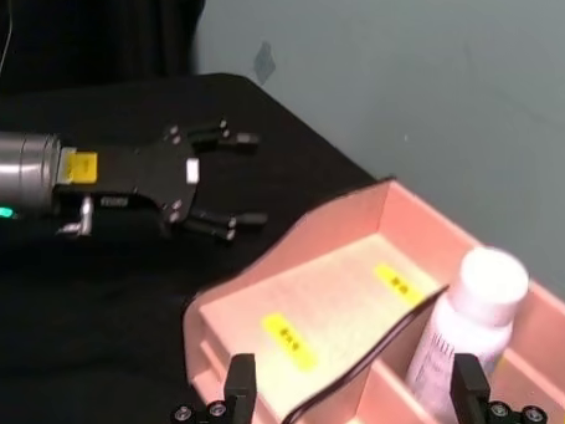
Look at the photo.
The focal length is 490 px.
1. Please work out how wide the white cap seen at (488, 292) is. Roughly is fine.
3 centimetres.
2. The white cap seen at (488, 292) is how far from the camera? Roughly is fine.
24 centimetres.
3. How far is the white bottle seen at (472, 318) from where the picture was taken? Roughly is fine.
25 centimetres.
